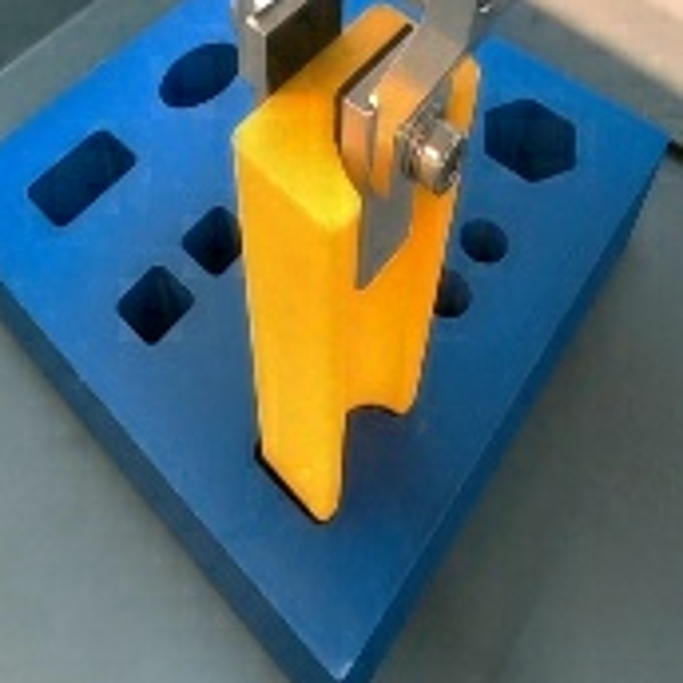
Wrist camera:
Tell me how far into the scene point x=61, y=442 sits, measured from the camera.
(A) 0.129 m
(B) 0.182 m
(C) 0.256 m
(C)
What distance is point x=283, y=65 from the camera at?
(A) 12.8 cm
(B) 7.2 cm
(A)
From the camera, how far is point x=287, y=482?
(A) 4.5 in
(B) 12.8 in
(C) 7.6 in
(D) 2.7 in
(C)
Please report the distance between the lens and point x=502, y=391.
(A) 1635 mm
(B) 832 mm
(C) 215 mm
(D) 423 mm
(C)
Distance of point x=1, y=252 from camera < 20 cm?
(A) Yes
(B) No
(B)
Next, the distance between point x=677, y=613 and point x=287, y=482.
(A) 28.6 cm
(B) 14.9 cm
(B)
